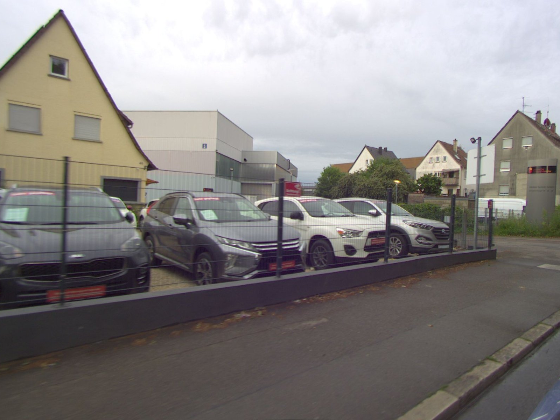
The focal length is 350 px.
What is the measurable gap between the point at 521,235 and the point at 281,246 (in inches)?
684

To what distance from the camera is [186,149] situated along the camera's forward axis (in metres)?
43.4

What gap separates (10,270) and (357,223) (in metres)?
5.57

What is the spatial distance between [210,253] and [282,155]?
172ft

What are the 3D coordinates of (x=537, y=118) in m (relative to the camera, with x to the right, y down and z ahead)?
(33.15, -11.40, 43.46)

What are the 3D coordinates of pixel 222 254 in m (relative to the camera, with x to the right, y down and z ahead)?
(-0.86, 0.64, 5.26)

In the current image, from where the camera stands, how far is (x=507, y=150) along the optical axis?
136 ft

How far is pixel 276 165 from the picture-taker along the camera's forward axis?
53.2 m

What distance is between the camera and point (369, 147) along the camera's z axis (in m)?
70.2

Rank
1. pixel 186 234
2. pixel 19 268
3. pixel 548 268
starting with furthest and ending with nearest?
pixel 548 268 > pixel 186 234 > pixel 19 268

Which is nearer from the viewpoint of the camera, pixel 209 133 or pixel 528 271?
pixel 528 271

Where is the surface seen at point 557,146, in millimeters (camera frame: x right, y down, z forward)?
(30987, -6796, 37521)

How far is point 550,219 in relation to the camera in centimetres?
1783

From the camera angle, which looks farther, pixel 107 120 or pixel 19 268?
pixel 107 120

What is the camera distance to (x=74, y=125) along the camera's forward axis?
18076 millimetres

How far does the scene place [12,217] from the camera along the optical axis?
4.51 meters

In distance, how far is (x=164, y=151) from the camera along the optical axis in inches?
1732

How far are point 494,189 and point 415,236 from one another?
41622 mm

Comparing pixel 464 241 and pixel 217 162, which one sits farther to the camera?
pixel 217 162

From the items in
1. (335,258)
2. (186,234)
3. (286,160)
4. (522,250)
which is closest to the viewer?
(186,234)

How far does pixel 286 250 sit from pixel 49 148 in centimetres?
1713

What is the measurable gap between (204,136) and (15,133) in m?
27.0

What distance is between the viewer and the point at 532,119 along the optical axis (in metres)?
39.5
